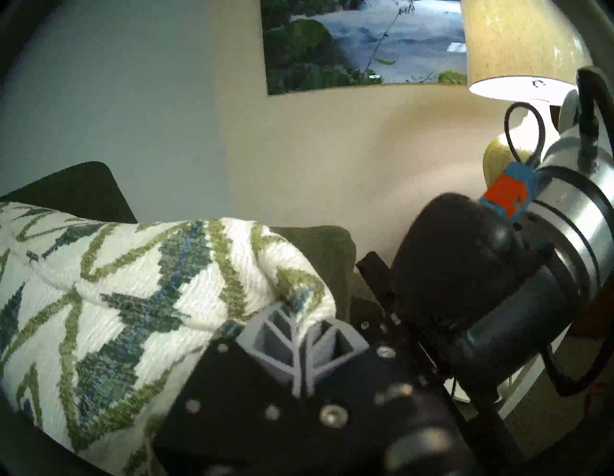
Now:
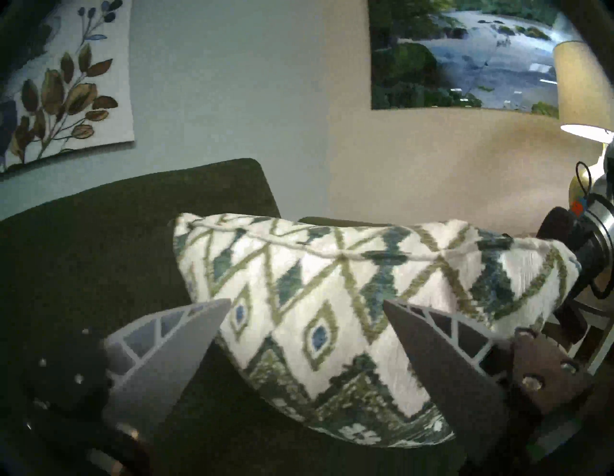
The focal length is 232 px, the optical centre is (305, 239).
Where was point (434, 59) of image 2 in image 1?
[329, 35]
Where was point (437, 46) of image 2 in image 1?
[332, 21]
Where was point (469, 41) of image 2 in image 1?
[367, 11]
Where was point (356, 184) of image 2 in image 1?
[263, 178]
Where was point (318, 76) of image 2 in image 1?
[208, 63]
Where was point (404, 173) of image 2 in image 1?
[309, 163]
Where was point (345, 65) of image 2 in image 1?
[236, 49]
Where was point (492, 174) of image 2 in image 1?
[398, 154]
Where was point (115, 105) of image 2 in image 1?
out of view
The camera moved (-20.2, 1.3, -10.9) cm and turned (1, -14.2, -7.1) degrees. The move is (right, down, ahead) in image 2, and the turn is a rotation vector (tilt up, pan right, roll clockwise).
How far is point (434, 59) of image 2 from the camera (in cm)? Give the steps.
In image 1: (329, 35)
Lens distortion: too large to triangulate
Depth by eye ≈ 104.0 cm
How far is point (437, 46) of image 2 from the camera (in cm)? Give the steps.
In image 1: (332, 21)
Lens distortion: too large to triangulate
Depth by eye ≈ 100.2 cm
